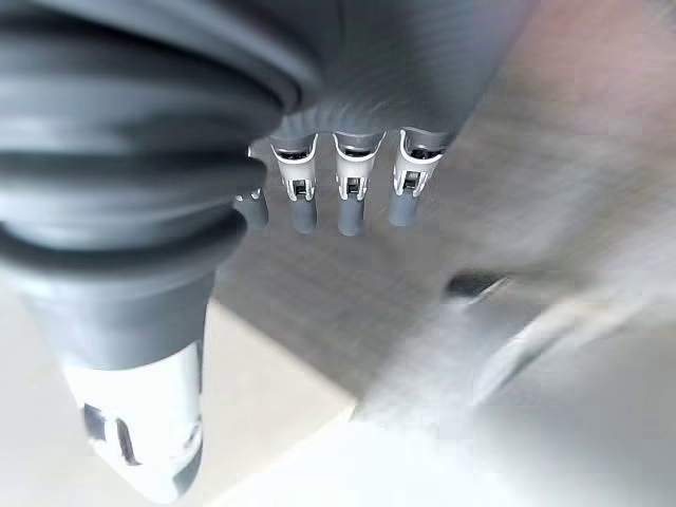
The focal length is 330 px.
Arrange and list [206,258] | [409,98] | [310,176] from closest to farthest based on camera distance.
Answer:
[206,258], [409,98], [310,176]

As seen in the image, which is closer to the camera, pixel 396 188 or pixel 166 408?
pixel 166 408

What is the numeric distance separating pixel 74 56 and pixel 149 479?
7.9 centimetres

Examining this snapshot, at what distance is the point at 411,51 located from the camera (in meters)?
0.069

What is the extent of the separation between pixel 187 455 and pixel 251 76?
0.081 meters

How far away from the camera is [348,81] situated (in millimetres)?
73

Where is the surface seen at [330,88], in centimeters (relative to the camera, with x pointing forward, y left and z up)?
(7.3, -0.2, 4.0)

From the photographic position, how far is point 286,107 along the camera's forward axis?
0.067m

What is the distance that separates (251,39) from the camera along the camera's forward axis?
45 mm

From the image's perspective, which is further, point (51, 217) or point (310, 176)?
point (310, 176)

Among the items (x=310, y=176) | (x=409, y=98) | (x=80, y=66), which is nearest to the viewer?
(x=80, y=66)

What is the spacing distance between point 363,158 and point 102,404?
12.6 centimetres

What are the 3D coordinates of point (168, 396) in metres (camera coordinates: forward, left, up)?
(0.066, 0.030, -0.025)

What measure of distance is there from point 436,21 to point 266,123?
0.039 m

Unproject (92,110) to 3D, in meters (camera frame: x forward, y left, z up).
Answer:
(0.038, 0.026, 0.018)

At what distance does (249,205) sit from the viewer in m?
0.159

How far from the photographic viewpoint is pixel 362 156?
142 millimetres

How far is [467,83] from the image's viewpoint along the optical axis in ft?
0.271

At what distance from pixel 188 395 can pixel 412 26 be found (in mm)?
86

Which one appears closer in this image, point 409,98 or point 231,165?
point 231,165

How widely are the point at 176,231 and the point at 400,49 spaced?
0.188 feet

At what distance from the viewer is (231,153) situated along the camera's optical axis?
56 millimetres

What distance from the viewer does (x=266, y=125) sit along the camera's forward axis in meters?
0.061
